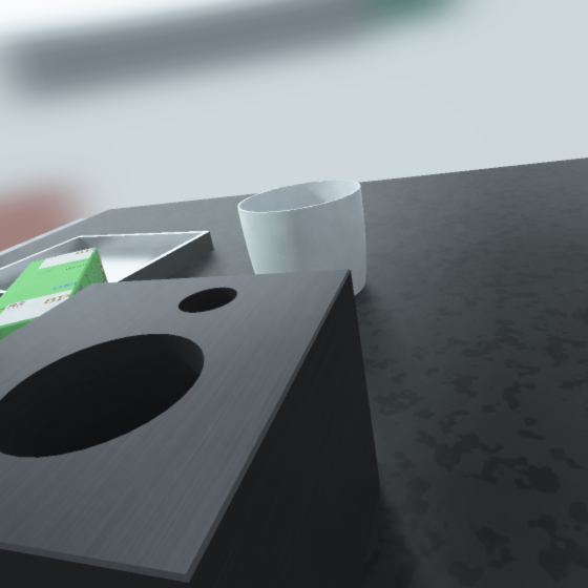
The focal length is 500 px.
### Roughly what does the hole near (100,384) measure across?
0.04 m

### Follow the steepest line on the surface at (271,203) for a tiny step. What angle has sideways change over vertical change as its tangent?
1°

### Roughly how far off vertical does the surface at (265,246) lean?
2°

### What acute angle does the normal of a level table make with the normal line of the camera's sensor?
68°

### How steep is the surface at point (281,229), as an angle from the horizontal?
89°

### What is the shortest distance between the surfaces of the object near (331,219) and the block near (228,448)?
0.12 m

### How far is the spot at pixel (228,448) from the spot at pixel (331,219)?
0.20 m

